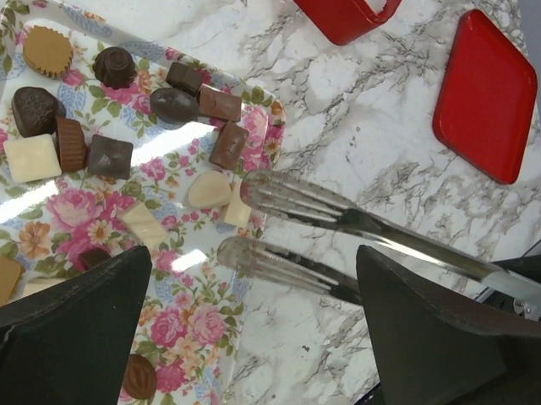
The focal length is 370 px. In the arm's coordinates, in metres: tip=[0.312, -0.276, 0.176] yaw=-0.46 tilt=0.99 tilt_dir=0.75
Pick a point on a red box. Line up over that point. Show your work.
Red box: at (344, 18)
Going straight down, the gripper lands at: (165, 236)
Error right in the picture ≈ 0.155 m
Error up in the picture ≈ 0.196 m
Picture right, in the arm's axes = (cos(yaw), sin(yaw)) = (cos(-0.46), sin(-0.46)) = (0.896, -0.444)
Picture up, in the arm's axes = (-sin(yaw), cos(yaw)) = (0.444, 0.896)
Move = error right * picture right + error up * picture up = 0.155 * (0.896, -0.444) + 0.196 * (0.444, 0.896) = (0.226, 0.107) m
New position = tip + move = (0.312, -0.276) + (0.226, 0.107) = (0.538, -0.169) m
Length of the move = sqrt(0.226^2 + 0.107^2) = 0.250 m
Lined up before the move (within 0.02 m)? 0.250 >= 0.02, so no
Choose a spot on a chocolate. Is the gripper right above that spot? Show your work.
Chocolate: at (115, 71)
Going straight down, the gripper lands at: (165, 236)
Error right in the picture ≈ -0.038 m
Error up in the picture ≈ 0.116 m
Picture right, in the arm's axes = (cos(yaw), sin(yaw)) = (cos(-0.46), sin(-0.46)) = (0.896, -0.444)
Picture up, in the arm's axes = (-sin(yaw), cos(yaw)) = (0.444, 0.896)
Move = error right * picture right + error up * picture up = -0.038 * (0.896, -0.444) + 0.116 * (0.444, 0.896) = (0.017, 0.121) m
New position = tip + move = (0.312, -0.276) + (0.017, 0.121) = (0.329, -0.155) m
Length of the move = sqrt(0.017^2 + 0.121^2) = 0.122 m
Lined up (within 0.02 m)? 0.122 >= 0.02, so no
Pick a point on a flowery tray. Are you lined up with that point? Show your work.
Flowery tray: at (33, 223)
Going straight down, the gripper lands at: (165, 236)
Error right in the picture ≈ -0.085 m
Error up in the picture ≈ 0.010 m
Picture right, in the arm's axes = (cos(yaw), sin(yaw)) = (cos(-0.46), sin(-0.46)) = (0.896, -0.444)
Picture up, in the arm's axes = (-sin(yaw), cos(yaw)) = (0.444, 0.896)
Move = error right * picture right + error up * picture up = -0.085 * (0.896, -0.444) + 0.010 * (0.444, 0.896) = (-0.072, 0.047) m
New position = tip + move = (0.312, -0.276) + (-0.072, 0.047) = (0.240, -0.229) m
Length of the move = sqrt((-0.072)^2 + 0.047^2) = 0.086 m
Lined up (within 0.02 m)? 0.086 >= 0.02, so no
